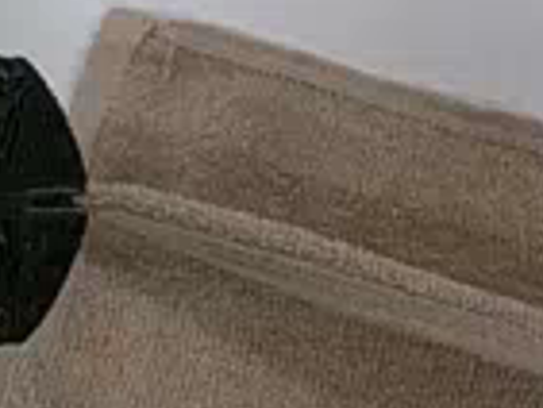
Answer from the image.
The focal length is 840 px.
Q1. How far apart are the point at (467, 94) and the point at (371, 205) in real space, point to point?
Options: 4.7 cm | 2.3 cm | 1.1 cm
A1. 4.7 cm

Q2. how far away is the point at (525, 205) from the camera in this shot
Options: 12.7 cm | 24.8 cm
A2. 24.8 cm

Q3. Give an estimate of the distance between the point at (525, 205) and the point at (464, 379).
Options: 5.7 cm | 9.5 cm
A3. 5.7 cm

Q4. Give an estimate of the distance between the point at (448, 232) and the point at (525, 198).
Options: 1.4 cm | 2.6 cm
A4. 2.6 cm

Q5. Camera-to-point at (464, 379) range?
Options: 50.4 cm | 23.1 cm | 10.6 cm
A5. 23.1 cm

